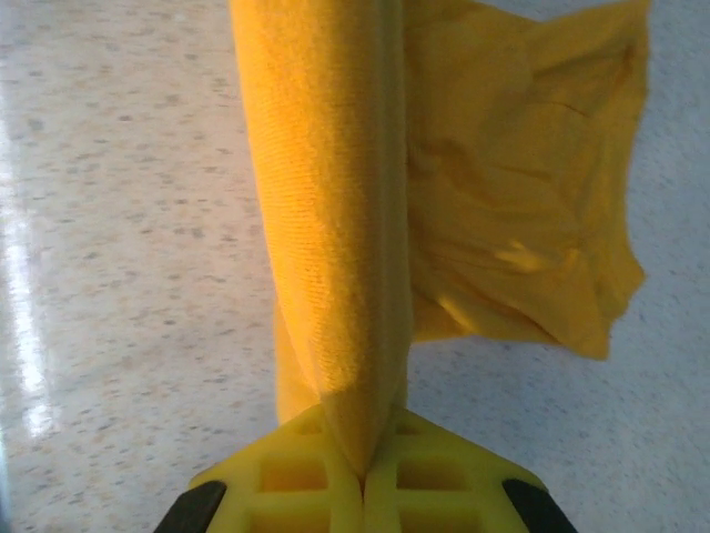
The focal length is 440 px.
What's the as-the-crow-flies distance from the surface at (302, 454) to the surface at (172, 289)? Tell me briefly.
Roughly 0.175 m in a straight line.

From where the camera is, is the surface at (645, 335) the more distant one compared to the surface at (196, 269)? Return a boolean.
True

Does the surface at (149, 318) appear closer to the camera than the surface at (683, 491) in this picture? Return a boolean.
True

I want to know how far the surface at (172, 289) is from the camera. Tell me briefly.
The surface at (172, 289) sits about 0.222 m away.

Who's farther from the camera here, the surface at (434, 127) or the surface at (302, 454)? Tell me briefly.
I'd go with the surface at (434, 127).

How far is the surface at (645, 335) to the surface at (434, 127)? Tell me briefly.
I get 0.241 m.

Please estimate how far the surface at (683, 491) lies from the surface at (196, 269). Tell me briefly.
roughly 0.431 m

